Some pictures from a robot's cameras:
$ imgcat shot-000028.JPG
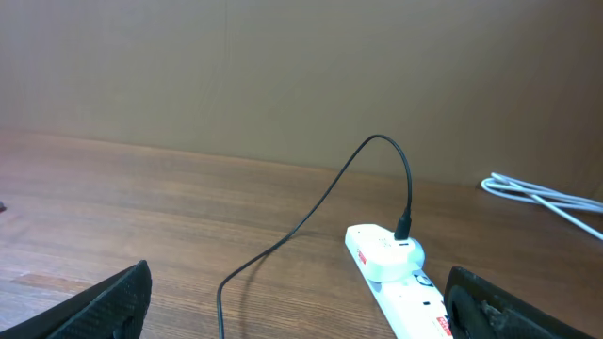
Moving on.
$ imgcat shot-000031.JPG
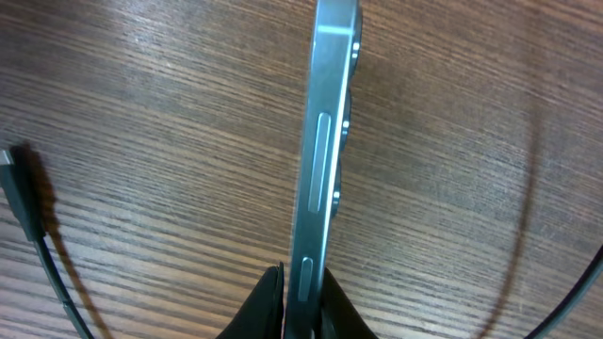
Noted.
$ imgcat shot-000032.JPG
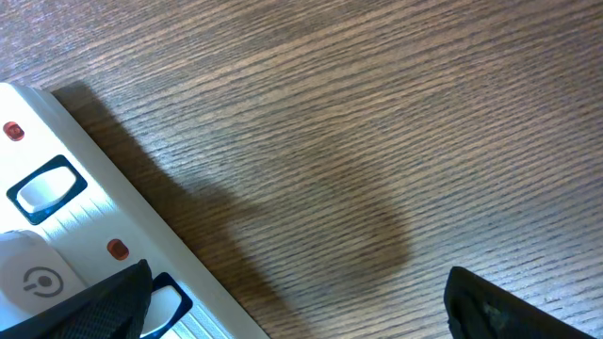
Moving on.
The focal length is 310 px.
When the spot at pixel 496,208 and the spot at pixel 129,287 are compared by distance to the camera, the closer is the spot at pixel 129,287.
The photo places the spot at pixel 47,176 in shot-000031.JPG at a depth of 13.1 cm.
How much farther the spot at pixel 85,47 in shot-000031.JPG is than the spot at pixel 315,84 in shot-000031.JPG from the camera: 5.8 cm.
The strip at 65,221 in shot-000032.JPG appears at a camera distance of 10.4 cm.
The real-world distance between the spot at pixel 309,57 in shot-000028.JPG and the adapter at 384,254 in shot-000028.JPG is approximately 38.2 cm.
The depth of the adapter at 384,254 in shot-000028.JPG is 31.3 cm.
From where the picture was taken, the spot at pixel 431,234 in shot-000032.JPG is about 11.3 cm away.
